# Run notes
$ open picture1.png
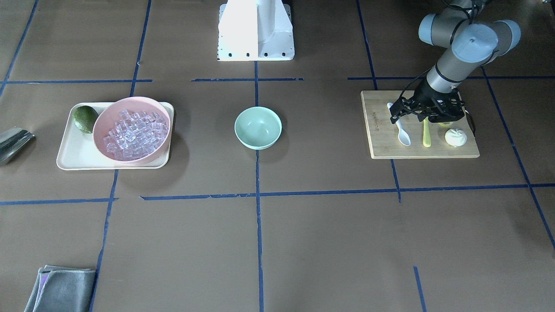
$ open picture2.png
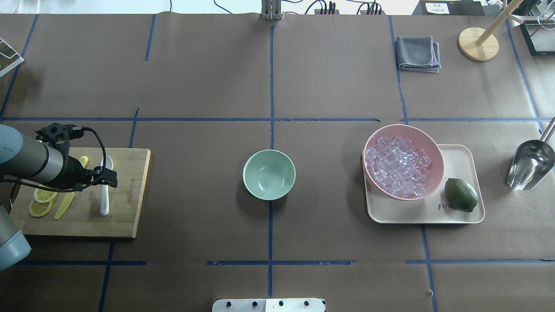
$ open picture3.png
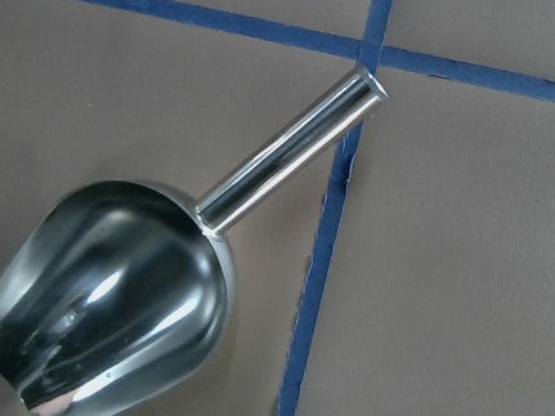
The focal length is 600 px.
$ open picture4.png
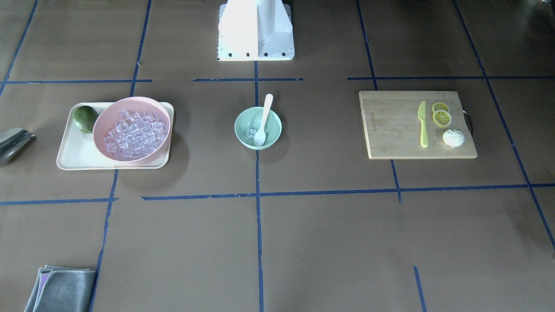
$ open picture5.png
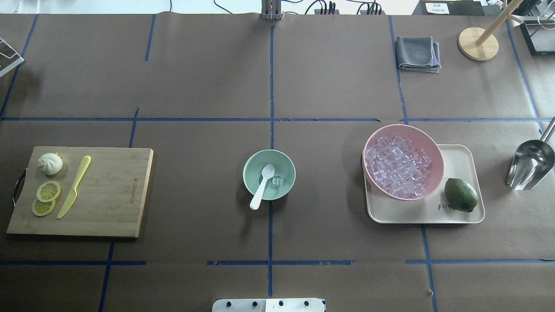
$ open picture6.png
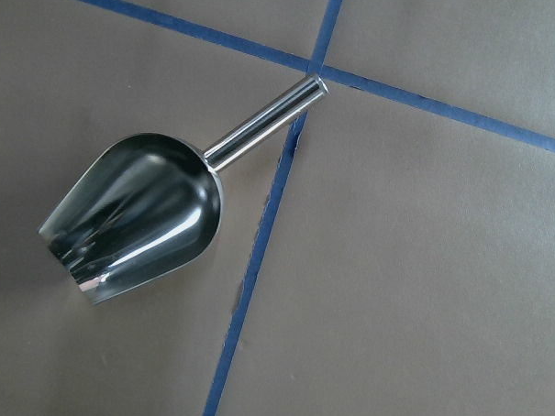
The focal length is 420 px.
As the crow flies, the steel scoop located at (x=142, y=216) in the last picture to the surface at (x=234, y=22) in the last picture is 16 centimetres.
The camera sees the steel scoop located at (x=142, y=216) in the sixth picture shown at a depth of 31 centimetres.
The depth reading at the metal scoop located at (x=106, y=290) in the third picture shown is 28 centimetres.
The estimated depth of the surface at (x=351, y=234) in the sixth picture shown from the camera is 34 centimetres.
